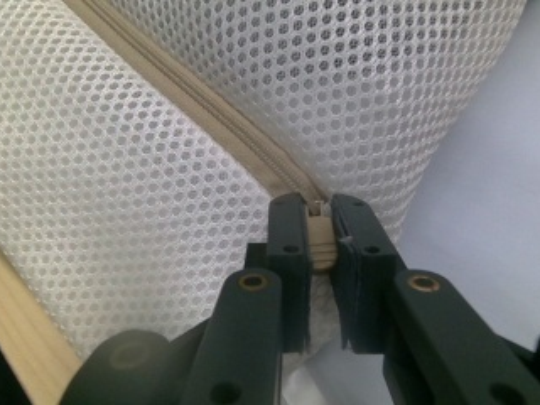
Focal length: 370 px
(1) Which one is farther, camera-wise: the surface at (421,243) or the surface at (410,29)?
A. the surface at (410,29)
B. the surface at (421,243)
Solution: B
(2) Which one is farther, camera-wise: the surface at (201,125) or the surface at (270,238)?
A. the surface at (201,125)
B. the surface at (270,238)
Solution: A
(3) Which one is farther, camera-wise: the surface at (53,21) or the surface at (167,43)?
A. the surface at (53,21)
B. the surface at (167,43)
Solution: A
